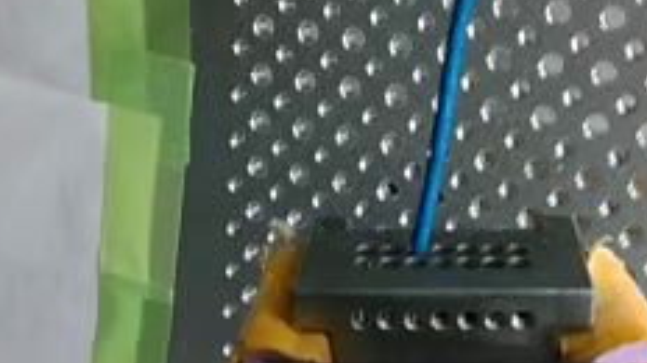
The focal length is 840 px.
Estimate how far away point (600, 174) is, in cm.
32.3
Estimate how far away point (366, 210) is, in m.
0.354
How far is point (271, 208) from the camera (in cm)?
36.6
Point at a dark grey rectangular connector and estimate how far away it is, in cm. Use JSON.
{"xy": [475, 302], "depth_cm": 11.4}
